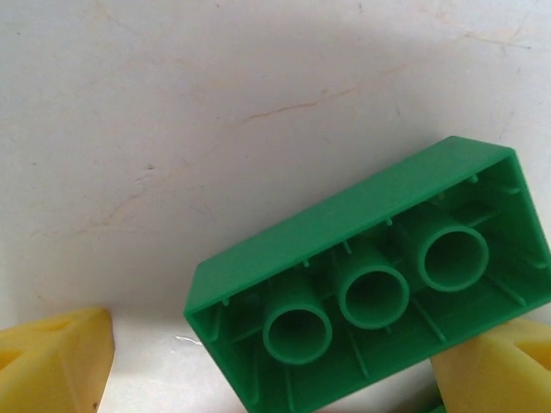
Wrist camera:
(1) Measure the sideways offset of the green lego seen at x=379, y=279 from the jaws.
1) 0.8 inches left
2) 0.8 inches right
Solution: 2
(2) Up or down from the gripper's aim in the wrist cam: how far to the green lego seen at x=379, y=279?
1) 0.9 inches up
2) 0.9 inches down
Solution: 1
